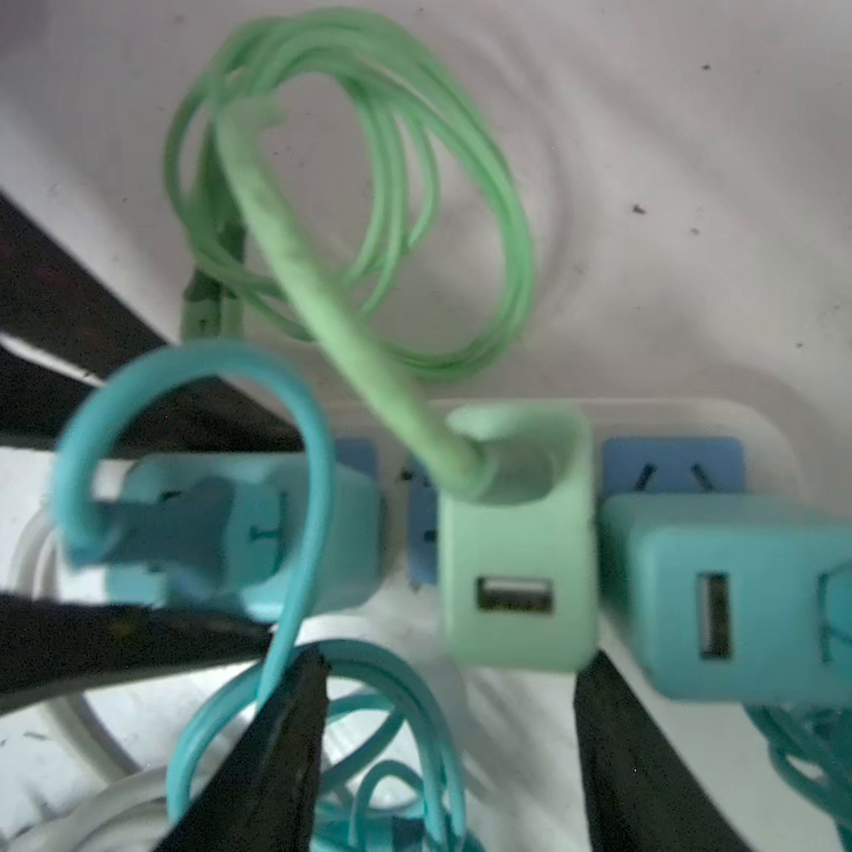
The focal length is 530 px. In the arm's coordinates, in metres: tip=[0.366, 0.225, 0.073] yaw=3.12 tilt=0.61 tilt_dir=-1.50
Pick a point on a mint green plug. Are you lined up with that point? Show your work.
Mint green plug: pixel (519, 583)
Where the gripper would land if lowered vertically: (465, 590)
Error right in the image ~ 0.012 m
Error up in the image ~ 0.019 m
Image right, in the arm's axes = (cos(yaw), sin(yaw)) = (cos(3.12), sin(3.12)) = (-1.000, 0.022)
Image up, in the arm's axes = (-sin(yaw), cos(yaw)) = (-0.022, -1.000)
Move = error right * image right + error up * image up = 0.012 * (-1.000, 0.022) + 0.019 * (-0.022, -1.000) = (-0.012, -0.019) m
Goal = tip + move = (0.366, 0.225) + (-0.012, -0.019) = (0.354, 0.206) m
Length of the move = sqrt((-0.012)**2 + (-0.019)**2) = 0.022 m
Lined up (within 0.02 m)? 0.022 >= 0.02, so no
